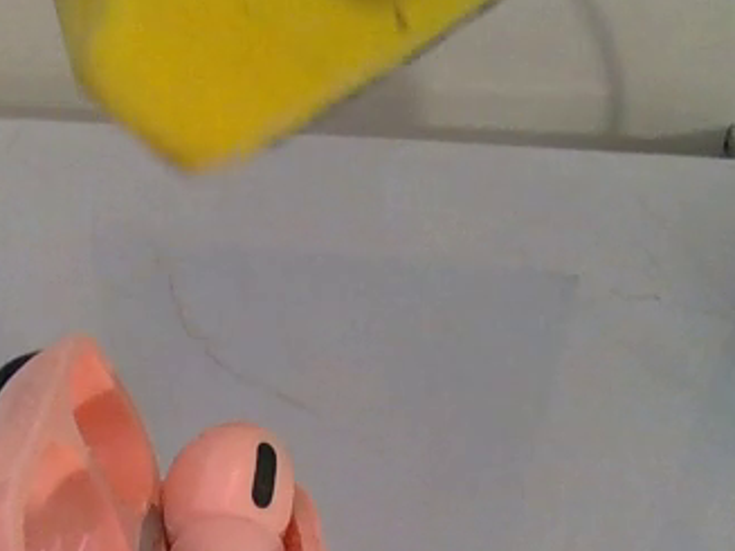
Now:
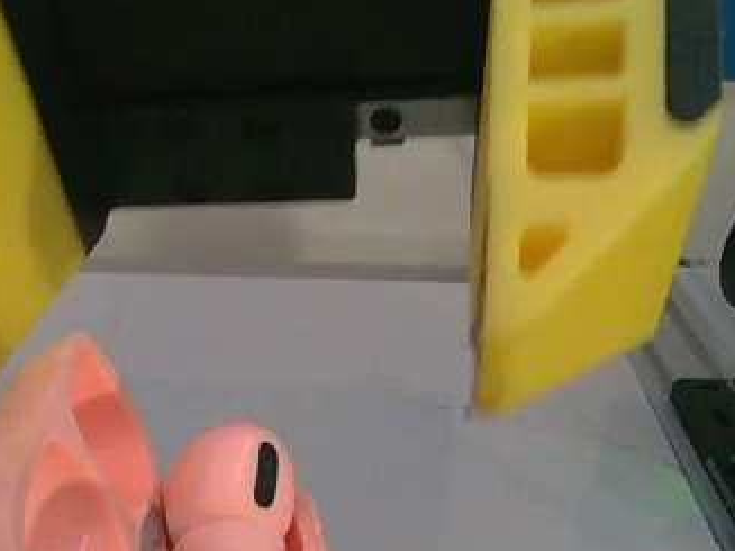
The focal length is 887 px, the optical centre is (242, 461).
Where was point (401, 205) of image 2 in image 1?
[536, 64]
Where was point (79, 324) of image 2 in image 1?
[187, 181]
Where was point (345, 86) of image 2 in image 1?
moved
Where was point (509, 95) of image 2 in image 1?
out of view
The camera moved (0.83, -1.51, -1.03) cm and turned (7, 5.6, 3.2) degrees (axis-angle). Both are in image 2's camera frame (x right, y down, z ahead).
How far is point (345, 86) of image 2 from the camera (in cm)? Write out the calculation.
Same point in image 1: it moved, so can't triangulate
Depth ≈ 15.7 cm
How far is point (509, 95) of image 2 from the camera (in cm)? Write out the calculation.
Same point in image 1: out of view, so can't triangulate
Depth ≈ 10.4 cm
